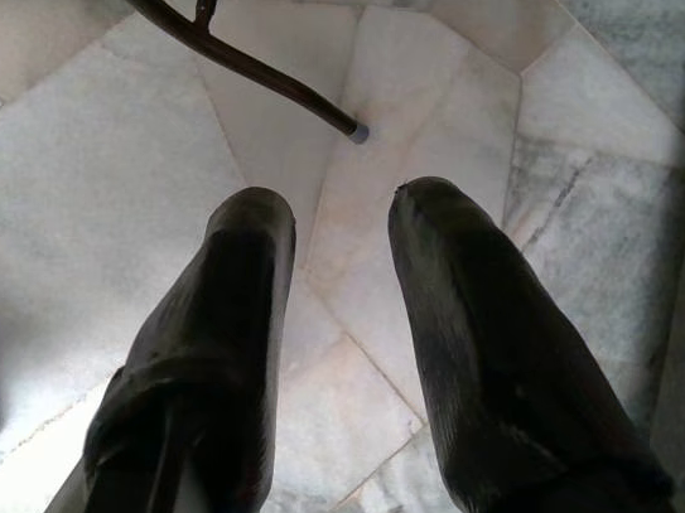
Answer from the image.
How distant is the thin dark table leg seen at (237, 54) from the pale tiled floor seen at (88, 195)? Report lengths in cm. Straight line: 27.3 centimeters.
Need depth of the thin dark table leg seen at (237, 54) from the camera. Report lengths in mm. Roughly 463 millimeters.
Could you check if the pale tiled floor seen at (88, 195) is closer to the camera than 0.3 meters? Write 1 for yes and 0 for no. 0
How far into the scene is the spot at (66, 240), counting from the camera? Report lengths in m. The spot at (66, 240) sits about 0.594 meters away.
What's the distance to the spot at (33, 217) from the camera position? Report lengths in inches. 23.1 inches or so.
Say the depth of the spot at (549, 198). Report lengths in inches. Looks like 27.3 inches.
